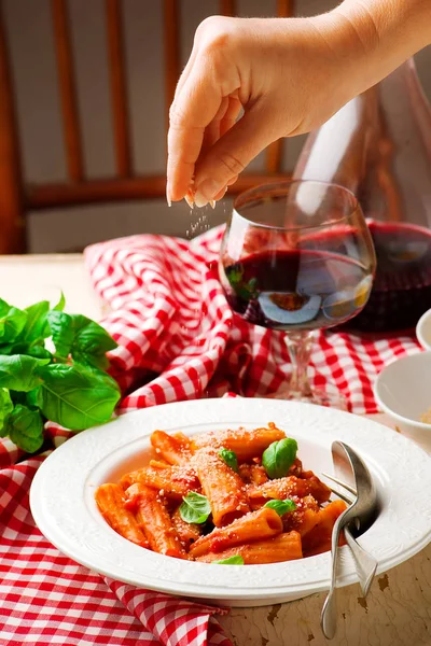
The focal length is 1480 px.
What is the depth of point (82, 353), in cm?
115.1
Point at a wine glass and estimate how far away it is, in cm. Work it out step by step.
Location: (299, 268)
Edge pixels: (290, 182), (311, 402)
Size in the image = sqrt((311 - 290)^2 + (402 - 182)^2) = 221 px
Actual size: about 17.1 cm
Depth = focal length * actual size / size in the image = 1480 * 17.1 / 221 = 114.5 cm
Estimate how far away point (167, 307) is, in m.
1.301
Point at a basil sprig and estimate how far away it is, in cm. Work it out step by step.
Location: (279, 457)
Edge pixels: (268, 475), (292, 437)
Size in the image = sqrt((292 - 268)^2 + (475 - 437)^2) = 45 px
Actual size: about 3.0 cm
Depth = focal length * actual size / size in the image = 1480 * 3.0 / 45 = 98.7 cm
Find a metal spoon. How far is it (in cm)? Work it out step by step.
Location: (345, 519)
Edge pixels: (330, 637), (351, 448)
Size in the image = sqrt((351 - 330)^2 + (637 - 448)^2) = 190 px
Actual size: about 12.7 cm
Depth = focal length * actual size / size in the image = 1480 * 12.7 / 190 = 98.9 cm
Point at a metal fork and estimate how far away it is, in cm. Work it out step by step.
Location: (356, 549)
Edge pixels: (337, 478), (366, 594)
Size in the image = sqrt((366 - 337)^2 + (594 - 478)^2) = 120 px
Actual size: about 7.3 cm
Depth = focal length * actual size / size in the image = 1480 * 7.3 / 120 = 90.0 cm
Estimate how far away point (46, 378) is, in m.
1.087
